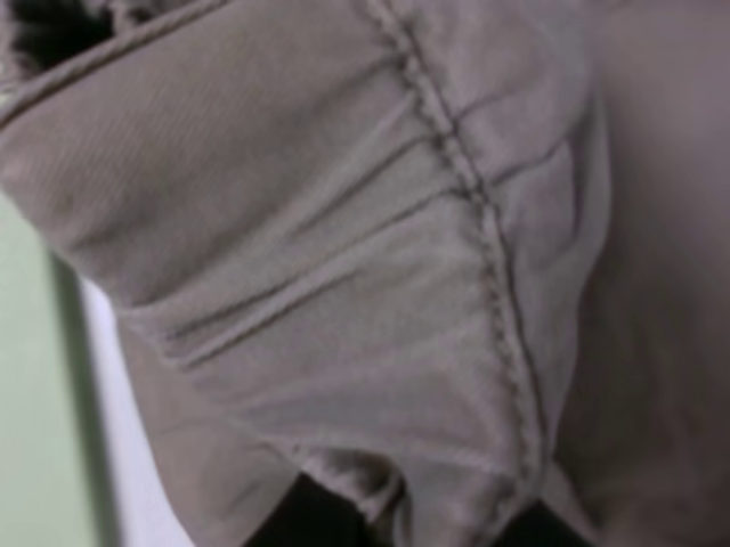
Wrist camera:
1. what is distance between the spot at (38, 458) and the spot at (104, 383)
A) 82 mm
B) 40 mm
B) 40 mm
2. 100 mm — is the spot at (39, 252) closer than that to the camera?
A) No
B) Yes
A) No
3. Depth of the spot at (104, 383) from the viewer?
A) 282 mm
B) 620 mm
A) 282 mm
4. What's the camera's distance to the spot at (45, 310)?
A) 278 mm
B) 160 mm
A) 278 mm
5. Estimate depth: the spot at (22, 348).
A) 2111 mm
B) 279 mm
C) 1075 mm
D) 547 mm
B) 279 mm
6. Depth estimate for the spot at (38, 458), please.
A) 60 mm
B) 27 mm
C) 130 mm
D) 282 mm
D) 282 mm
